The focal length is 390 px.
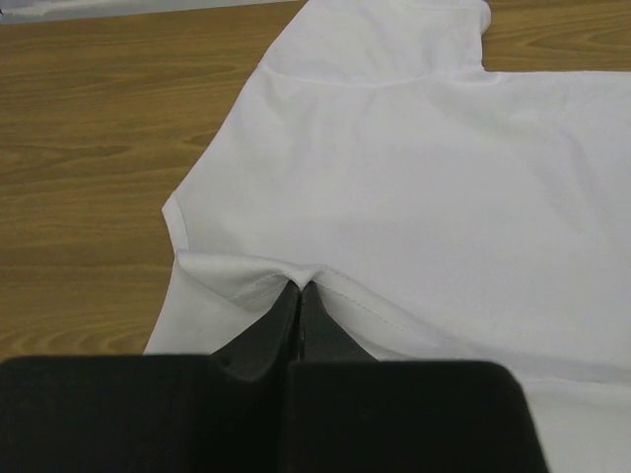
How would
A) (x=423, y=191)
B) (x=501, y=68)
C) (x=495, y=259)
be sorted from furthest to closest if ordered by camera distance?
(x=501, y=68) → (x=423, y=191) → (x=495, y=259)

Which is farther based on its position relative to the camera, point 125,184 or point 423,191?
point 125,184

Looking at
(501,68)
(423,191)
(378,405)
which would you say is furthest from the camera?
(501,68)

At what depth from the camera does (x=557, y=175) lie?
10.82 inches

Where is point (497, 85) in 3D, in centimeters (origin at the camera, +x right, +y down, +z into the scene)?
(14.1, -12.3, 30.2)

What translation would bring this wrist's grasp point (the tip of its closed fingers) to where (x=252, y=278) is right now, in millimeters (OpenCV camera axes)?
(-26, 0, 42)

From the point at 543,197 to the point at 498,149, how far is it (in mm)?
48

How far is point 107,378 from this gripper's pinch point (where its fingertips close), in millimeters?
118

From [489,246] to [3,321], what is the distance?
373 mm

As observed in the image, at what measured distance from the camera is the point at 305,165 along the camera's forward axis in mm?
303

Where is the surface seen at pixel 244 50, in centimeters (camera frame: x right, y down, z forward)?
(-6.7, -17.1, 34.5)

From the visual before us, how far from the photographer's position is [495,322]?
252 millimetres

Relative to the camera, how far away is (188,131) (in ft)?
1.075

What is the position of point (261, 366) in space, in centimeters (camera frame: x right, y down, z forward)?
(-1.0, 2.3, 7.1)

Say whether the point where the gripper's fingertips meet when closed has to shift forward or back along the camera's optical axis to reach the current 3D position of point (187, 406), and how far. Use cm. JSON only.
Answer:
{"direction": "back", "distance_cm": 11.7}

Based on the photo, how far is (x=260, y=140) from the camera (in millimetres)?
315

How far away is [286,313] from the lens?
106 mm

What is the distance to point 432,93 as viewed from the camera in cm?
30.7

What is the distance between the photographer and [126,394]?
3.1 centimetres

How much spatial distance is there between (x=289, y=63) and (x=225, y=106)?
0.221 feet

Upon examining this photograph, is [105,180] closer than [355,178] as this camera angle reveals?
No

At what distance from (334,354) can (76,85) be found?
402 mm

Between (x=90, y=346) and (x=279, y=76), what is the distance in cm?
26.3

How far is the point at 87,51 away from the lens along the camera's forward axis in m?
0.371

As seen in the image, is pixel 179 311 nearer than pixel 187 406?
No

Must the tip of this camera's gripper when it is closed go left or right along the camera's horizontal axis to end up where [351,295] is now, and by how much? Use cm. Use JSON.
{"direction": "right", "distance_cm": 2.4}

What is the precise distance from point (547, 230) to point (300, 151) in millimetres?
189
